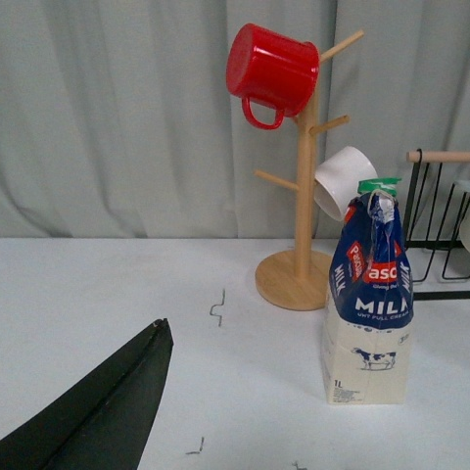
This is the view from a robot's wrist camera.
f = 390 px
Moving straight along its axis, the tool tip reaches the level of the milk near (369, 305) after 154mm.
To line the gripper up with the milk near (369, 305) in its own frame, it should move 53mm to the right and 120mm down.
